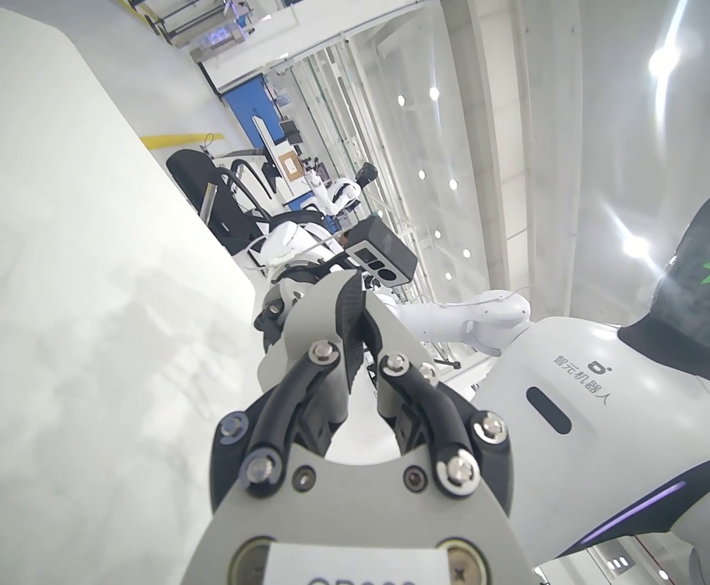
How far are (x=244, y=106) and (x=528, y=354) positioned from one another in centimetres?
631.3

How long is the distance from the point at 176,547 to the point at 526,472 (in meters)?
0.39

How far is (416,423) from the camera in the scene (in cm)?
7.7

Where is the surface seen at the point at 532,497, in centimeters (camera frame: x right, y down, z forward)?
(21.3, 25.6, 31.0)

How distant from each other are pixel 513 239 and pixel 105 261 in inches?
187.52

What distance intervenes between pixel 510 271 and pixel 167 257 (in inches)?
194.30

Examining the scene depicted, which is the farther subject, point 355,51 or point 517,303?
point 355,51

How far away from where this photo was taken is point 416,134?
4.82 metres

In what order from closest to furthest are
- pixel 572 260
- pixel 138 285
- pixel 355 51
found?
1. pixel 138 285
2. pixel 572 260
3. pixel 355 51

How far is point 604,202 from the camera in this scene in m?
2.59

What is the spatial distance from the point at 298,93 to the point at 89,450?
631.5cm

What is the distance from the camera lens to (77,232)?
271 mm

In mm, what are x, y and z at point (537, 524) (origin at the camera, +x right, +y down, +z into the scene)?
(218, 288, 302)

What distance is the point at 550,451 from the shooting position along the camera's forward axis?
1.036ft

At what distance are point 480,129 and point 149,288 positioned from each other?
14.893 ft

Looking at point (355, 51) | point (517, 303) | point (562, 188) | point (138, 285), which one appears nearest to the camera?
point (138, 285)

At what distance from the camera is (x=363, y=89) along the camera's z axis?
4773 mm

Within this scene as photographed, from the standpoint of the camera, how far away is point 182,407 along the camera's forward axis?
301 millimetres

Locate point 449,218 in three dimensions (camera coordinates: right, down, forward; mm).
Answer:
(1789, -1488, 5312)

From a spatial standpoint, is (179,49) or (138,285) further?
(179,49)

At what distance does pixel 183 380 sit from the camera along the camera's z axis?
322mm

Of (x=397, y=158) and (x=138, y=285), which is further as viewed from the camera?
(x=397, y=158)

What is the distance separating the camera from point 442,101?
3943 millimetres
